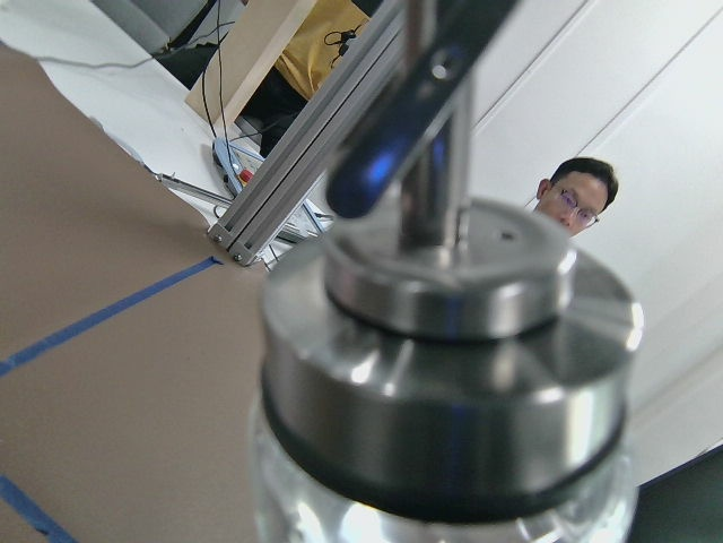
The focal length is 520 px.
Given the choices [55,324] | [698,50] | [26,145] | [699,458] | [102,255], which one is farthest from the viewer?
[698,50]

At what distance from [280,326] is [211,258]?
48.6 centimetres

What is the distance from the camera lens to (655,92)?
7.020 ft

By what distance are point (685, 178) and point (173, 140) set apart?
2.104 metres

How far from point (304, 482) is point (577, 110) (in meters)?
2.366

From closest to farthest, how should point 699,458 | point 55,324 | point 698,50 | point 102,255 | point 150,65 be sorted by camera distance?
1. point 55,324
2. point 102,255
3. point 699,458
4. point 150,65
5. point 698,50

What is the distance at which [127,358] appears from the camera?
0.422 meters

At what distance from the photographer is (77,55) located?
3.264 ft

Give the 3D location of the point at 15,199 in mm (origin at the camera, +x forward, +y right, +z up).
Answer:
(468, -312, 63)

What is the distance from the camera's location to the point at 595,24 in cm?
211.0

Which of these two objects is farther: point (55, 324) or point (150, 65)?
point (150, 65)

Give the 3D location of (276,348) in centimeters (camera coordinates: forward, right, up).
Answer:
(15.0, -2.5, -2.3)

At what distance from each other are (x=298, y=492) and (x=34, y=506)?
206 mm

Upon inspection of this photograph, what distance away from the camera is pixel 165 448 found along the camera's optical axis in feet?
1.259

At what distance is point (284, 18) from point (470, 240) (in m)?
1.161

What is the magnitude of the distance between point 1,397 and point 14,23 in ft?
2.828

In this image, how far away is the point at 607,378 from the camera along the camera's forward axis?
14.7 cm

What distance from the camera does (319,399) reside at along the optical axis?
0.139 meters

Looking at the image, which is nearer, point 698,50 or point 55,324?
point 55,324

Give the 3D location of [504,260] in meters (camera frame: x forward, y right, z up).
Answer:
(0.152, 0.041, 0.003)

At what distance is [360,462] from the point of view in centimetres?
13.7

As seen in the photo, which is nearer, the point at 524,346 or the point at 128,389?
the point at 524,346

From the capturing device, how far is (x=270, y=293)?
0.167 metres
